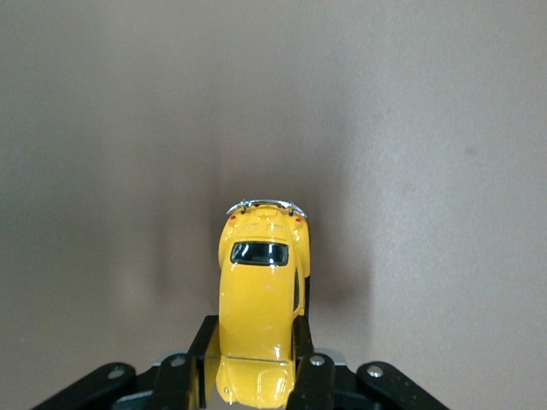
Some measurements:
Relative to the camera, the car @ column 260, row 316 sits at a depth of 141 mm.
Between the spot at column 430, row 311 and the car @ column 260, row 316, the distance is 92 mm.
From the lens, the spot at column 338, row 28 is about 164 mm away.
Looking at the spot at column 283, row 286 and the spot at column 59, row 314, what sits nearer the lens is the spot at column 283, row 286.
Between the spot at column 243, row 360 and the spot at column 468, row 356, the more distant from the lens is the spot at column 468, row 356.
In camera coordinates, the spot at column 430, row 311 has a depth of 171 mm.
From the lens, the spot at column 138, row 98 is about 180 mm away.
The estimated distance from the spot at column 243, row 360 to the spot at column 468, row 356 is 118 mm.
